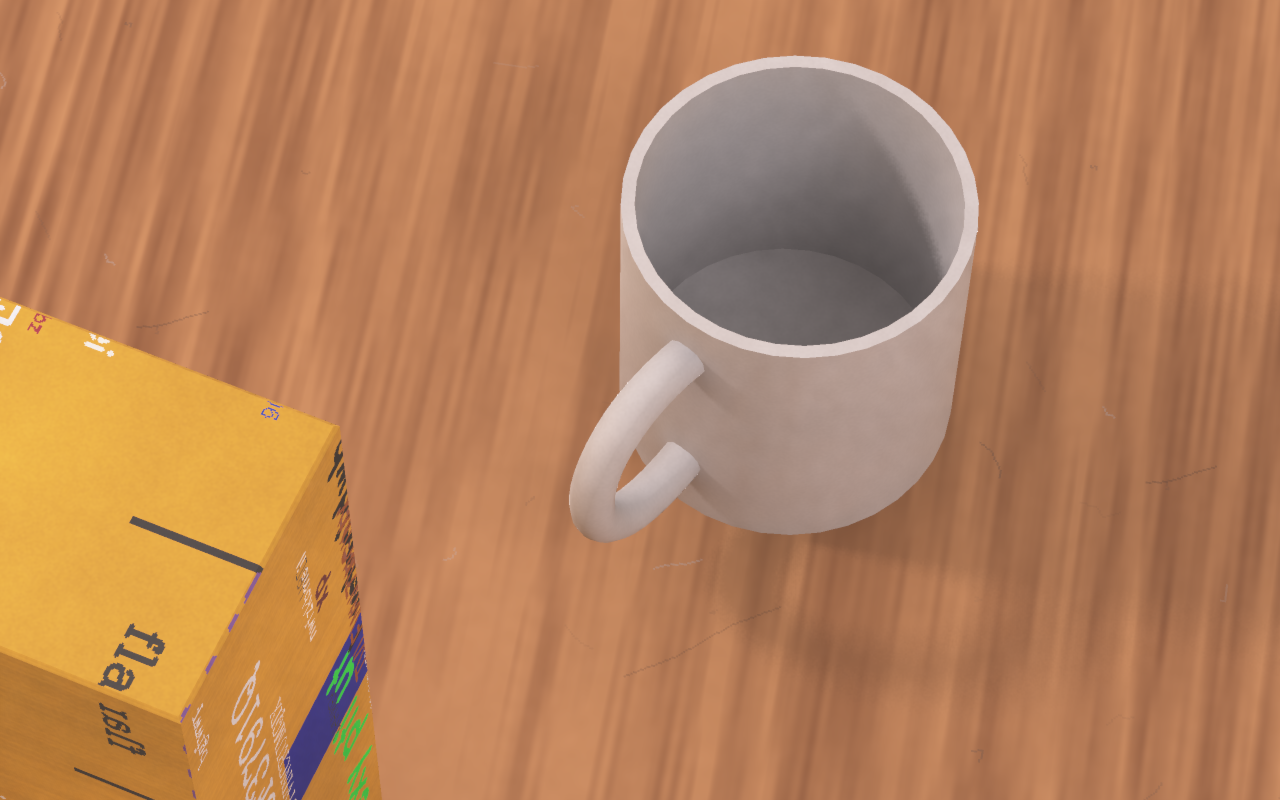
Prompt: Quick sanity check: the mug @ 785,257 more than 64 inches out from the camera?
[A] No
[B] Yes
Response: [A] No

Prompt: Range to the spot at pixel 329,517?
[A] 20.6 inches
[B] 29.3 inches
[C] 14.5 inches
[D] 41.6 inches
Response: [B] 29.3 inches

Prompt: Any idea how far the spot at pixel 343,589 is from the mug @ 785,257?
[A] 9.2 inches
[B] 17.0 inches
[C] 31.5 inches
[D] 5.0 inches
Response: [A] 9.2 inches

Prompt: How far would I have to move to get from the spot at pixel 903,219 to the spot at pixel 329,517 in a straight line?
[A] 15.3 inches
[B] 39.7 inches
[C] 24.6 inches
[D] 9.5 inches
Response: [D] 9.5 inches

